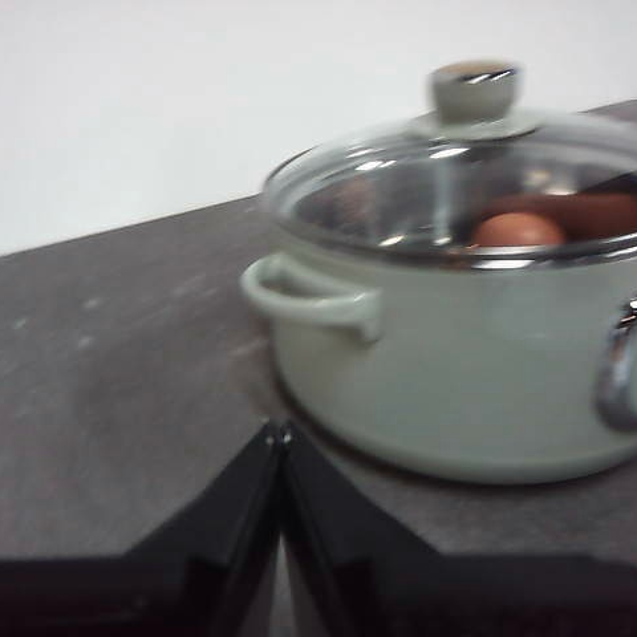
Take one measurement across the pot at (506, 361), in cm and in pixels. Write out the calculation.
Real size: about 20.9 cm
Edges: (467, 63), (467, 481)
Size in pixels = 481 - 63 = 418 px
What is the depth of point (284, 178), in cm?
36.9
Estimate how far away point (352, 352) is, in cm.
28.5
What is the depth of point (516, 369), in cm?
25.4
